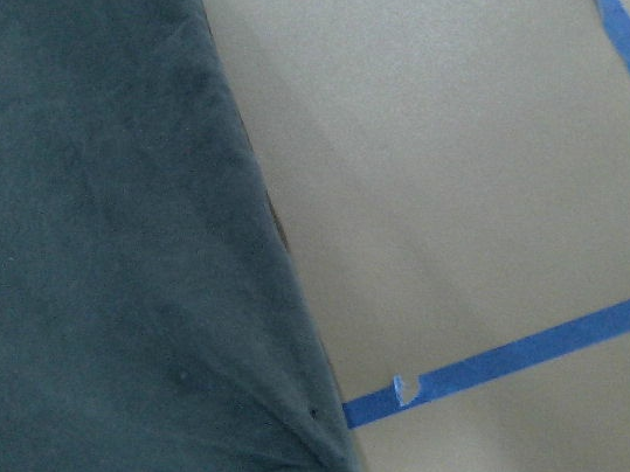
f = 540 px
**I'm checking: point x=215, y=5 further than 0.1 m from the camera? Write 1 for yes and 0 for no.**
1

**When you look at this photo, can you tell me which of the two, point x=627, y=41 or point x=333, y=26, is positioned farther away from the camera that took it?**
Point x=333, y=26.

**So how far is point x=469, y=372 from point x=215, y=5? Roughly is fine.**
0.20 m.

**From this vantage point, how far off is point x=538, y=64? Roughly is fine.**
0.21 m.

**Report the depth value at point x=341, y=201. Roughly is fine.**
0.22 m.

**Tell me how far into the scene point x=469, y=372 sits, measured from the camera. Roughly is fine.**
0.20 m.

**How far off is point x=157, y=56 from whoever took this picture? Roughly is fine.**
0.25 m.

